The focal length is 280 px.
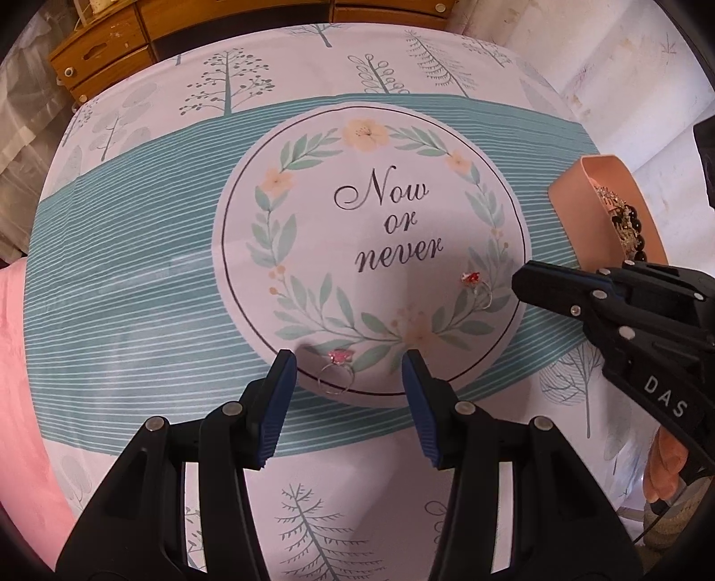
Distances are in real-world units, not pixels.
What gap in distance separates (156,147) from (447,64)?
0.948 feet

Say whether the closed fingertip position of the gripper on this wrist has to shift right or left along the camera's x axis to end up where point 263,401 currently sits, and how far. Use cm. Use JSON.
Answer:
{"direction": "left", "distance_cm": 2.8}

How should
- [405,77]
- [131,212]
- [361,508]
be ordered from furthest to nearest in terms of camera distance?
[405,77]
[131,212]
[361,508]

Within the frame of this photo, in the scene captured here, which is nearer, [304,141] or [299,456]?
[299,456]

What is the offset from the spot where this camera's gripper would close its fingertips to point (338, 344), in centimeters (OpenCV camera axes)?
(-0.5, -0.3, 0.4)

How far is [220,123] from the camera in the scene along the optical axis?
6.42 inches

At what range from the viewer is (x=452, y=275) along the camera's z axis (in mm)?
149

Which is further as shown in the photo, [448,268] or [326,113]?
[326,113]

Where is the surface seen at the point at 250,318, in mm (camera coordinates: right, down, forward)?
(-51, 19, 134)

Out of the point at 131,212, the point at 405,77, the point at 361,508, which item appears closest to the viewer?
the point at 361,508

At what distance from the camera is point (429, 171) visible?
0.165 meters

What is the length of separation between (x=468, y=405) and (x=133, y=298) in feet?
0.589

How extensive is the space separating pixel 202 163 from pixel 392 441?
0.672 feet

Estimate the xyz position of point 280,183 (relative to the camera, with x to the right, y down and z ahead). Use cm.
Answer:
(-4.2, -5.8, 15.4)

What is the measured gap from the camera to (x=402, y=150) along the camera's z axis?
0.552 feet

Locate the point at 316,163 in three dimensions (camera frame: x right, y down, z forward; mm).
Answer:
(-21, -73, 159)

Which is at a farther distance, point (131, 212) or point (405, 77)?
point (405, 77)

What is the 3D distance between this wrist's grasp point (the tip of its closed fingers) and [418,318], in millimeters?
41

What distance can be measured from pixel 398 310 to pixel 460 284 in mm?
41

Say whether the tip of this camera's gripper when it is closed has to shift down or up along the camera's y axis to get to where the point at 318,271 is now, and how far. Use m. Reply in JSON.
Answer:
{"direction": "up", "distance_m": 0.040}

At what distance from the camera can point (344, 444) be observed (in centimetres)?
12.2

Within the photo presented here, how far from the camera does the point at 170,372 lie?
0.398 ft

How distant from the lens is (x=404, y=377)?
11.1 cm

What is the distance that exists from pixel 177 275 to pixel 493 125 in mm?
267

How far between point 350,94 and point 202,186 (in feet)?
0.427

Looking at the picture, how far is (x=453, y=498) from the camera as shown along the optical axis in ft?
0.149

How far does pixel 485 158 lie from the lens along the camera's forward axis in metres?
0.176
